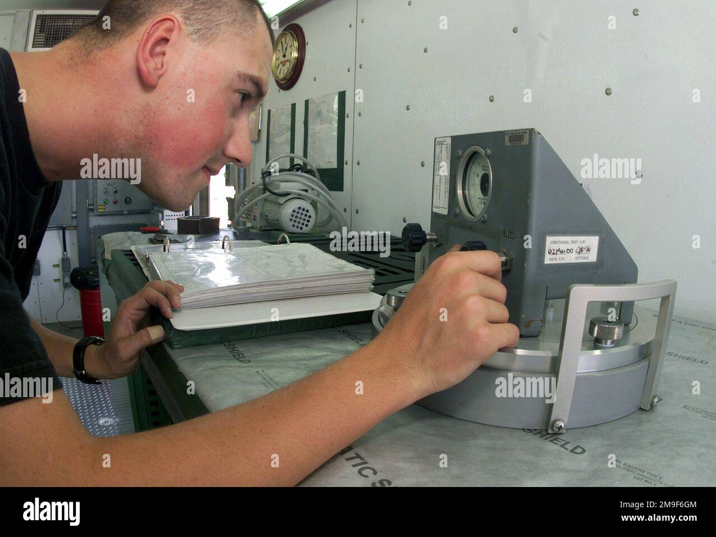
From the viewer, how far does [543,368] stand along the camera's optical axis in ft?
1.84

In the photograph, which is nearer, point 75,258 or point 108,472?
point 108,472

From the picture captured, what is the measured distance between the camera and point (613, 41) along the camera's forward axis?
3.52 feet

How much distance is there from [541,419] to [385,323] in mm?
239

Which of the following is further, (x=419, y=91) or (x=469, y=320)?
(x=419, y=91)

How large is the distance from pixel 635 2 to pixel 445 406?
95 cm

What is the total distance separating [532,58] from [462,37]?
0.29m

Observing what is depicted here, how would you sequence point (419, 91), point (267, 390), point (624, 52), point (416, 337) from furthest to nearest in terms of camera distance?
point (419, 91), point (624, 52), point (267, 390), point (416, 337)

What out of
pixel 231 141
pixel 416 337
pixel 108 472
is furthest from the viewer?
pixel 231 141

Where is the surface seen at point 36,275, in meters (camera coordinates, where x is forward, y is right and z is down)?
(3.39, -2.15, 0.05)

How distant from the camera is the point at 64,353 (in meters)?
1.01

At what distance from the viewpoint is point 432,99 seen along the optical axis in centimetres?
160

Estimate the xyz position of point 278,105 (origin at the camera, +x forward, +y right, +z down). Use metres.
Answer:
(2.81, -0.44, -0.90)

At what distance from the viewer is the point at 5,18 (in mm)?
2992

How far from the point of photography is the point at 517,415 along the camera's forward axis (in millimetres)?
564

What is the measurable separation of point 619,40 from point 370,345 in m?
0.93

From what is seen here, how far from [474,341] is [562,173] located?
242mm

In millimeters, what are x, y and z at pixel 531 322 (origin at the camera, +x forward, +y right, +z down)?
(622, 214, 66)

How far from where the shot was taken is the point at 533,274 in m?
0.61

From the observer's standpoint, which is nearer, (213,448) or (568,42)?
(213,448)

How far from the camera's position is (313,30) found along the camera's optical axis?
94.5 inches

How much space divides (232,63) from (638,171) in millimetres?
839
